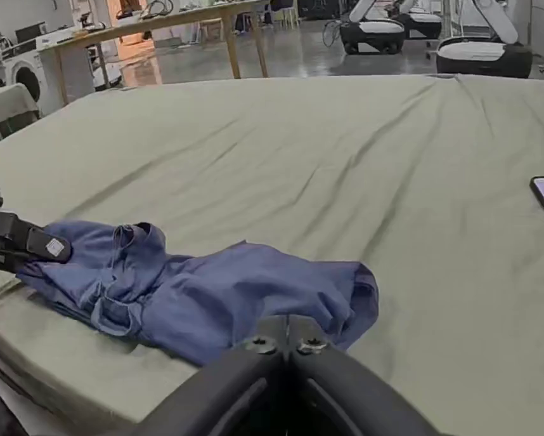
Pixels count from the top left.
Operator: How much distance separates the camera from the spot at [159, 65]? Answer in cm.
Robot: 522.3 cm
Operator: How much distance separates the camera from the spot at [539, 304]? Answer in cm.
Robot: 29.4 cm
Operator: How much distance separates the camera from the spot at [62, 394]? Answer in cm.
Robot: 30.9 cm
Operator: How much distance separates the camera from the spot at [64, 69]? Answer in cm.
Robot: 254.7 cm
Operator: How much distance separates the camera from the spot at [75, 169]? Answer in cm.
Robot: 74.9 cm
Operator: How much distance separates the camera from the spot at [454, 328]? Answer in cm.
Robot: 30.1 cm
